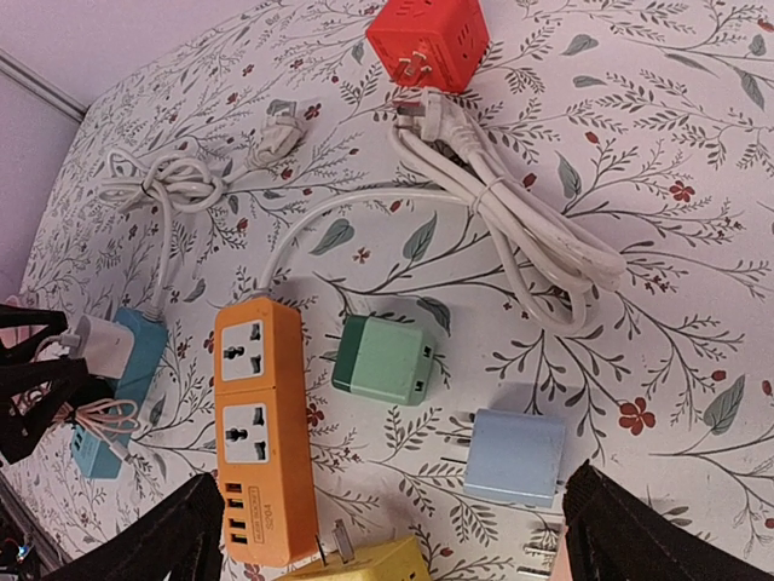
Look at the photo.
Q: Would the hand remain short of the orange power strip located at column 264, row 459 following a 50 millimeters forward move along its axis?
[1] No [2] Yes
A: [2] Yes
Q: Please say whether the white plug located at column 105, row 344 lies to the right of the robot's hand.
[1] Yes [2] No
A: [2] No
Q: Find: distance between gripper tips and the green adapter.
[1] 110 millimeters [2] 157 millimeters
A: [1] 110 millimeters
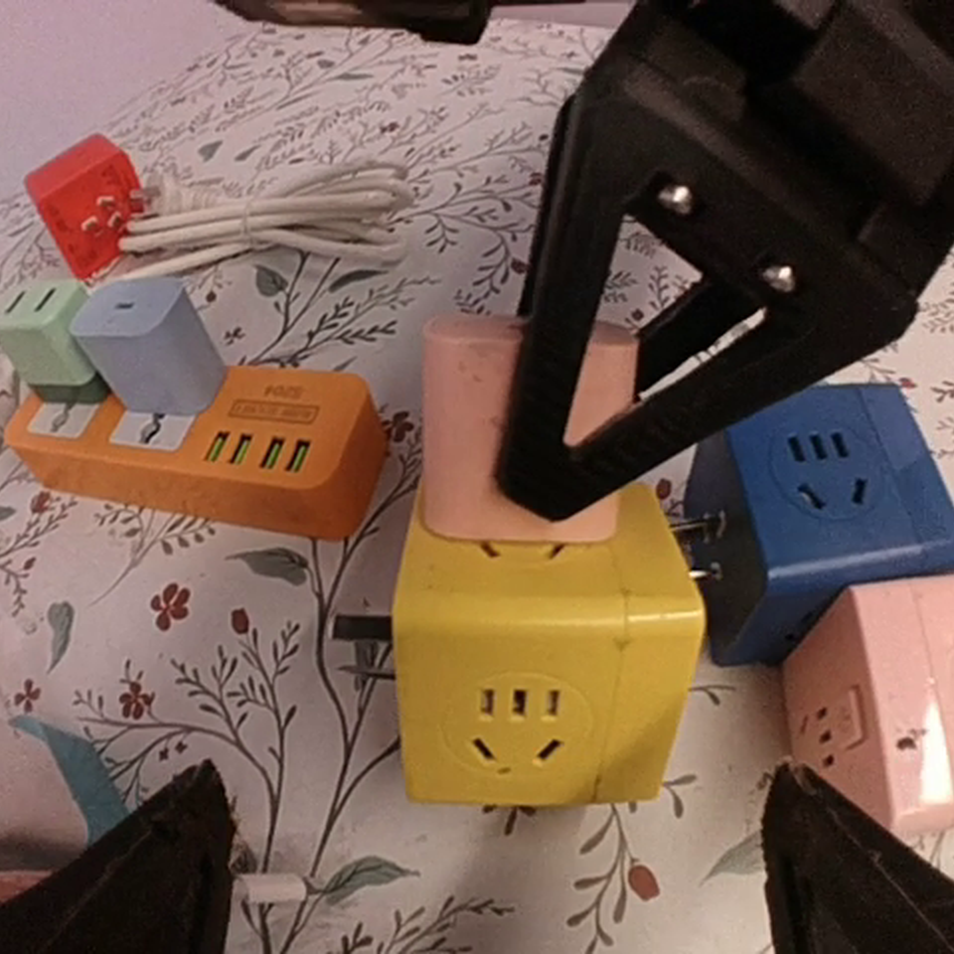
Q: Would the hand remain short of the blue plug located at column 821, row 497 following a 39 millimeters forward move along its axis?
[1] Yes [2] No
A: [1] Yes
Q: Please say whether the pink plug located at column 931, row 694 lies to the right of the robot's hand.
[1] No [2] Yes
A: [2] Yes
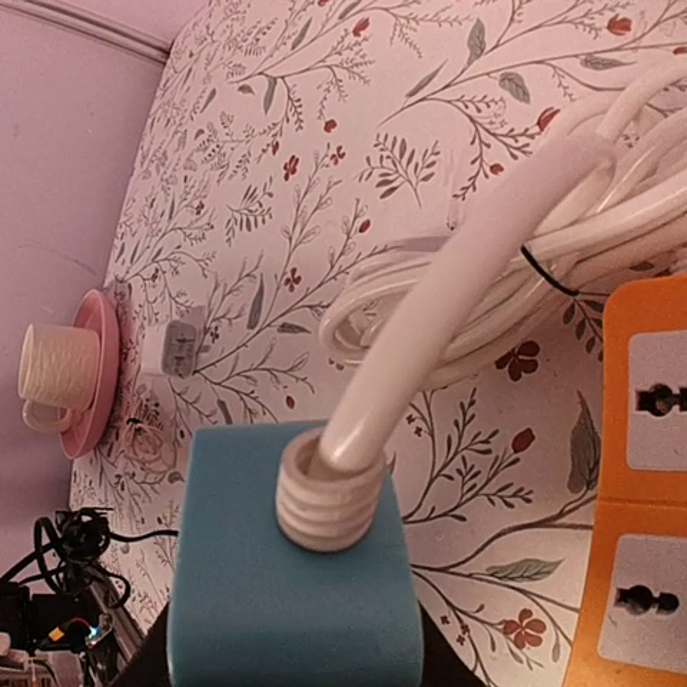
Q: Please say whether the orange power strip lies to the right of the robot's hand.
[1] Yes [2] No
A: [1] Yes
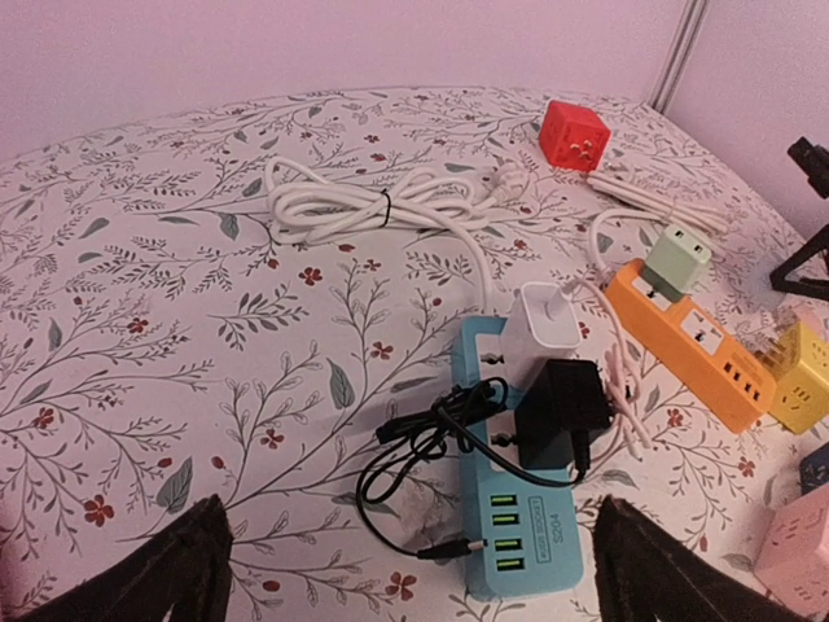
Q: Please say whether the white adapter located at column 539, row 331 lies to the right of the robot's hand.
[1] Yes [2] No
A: [1] Yes
